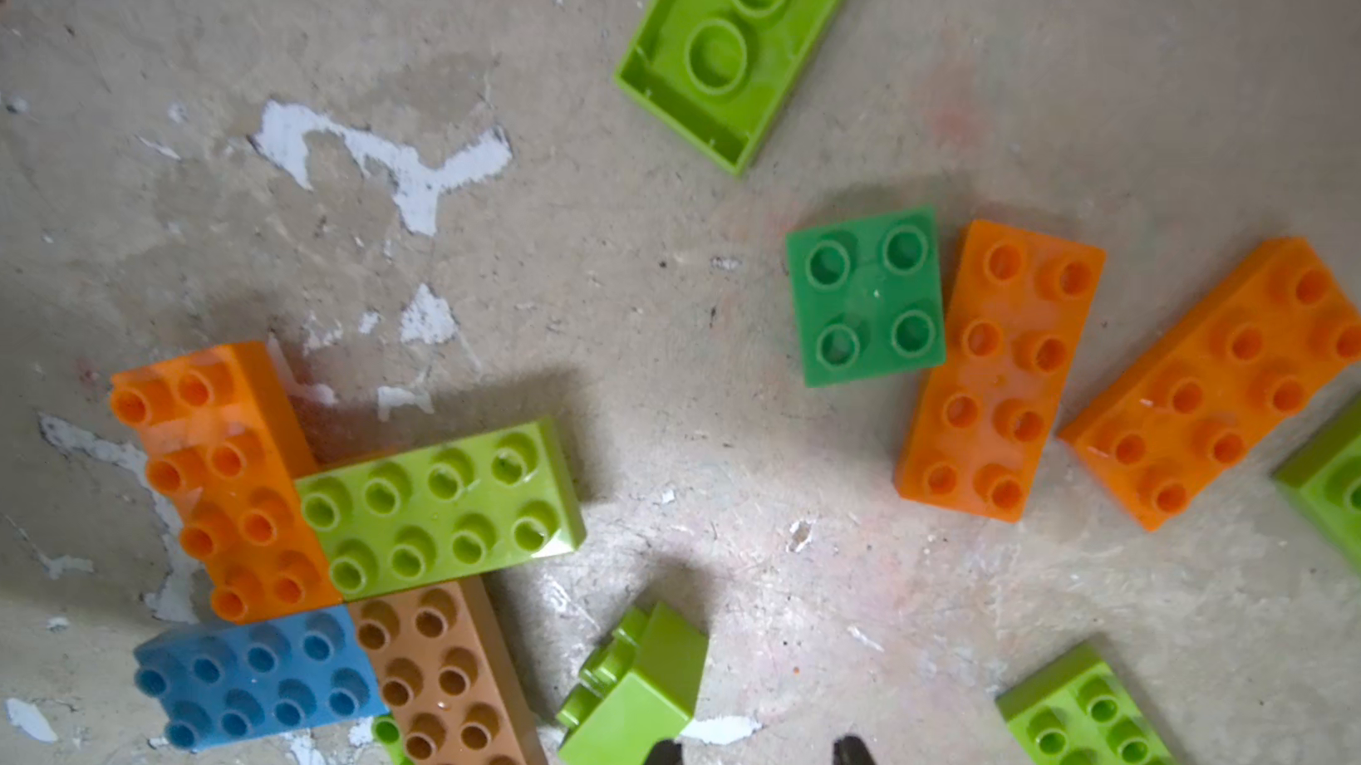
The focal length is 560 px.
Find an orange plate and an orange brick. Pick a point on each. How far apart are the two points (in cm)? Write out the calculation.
Orange plate: at (205, 407), depth: about 13.1 cm
Orange brick: at (1235, 369), depth: about 13.2 cm
Gap in the image plane: about 24.2 cm
Depth gap = 13.2 - 13.1 = 0.1 cm
Total distance = sqrt(gap in the image plane^2 + depth gap^2) = sqrt(24.2^2 + 0.1^2) = 24.2 cm
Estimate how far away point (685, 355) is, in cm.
14.5
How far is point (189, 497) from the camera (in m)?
0.14
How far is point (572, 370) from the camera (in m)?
0.15
